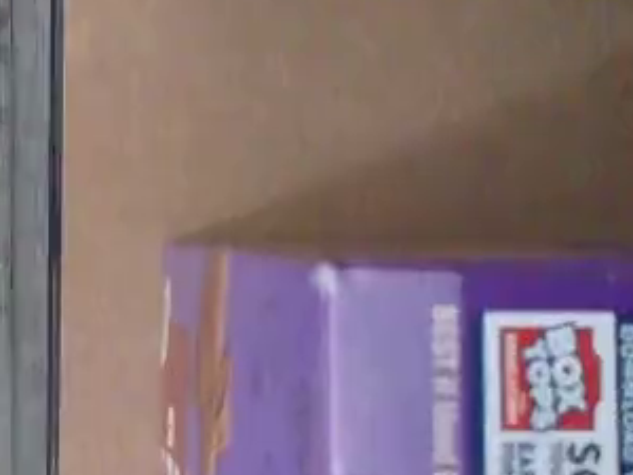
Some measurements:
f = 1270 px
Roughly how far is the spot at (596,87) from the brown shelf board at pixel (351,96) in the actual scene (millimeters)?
64 mm

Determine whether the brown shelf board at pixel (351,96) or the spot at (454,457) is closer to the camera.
The spot at (454,457)

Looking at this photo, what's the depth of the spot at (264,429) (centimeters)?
15.2 cm

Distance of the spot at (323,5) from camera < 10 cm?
No

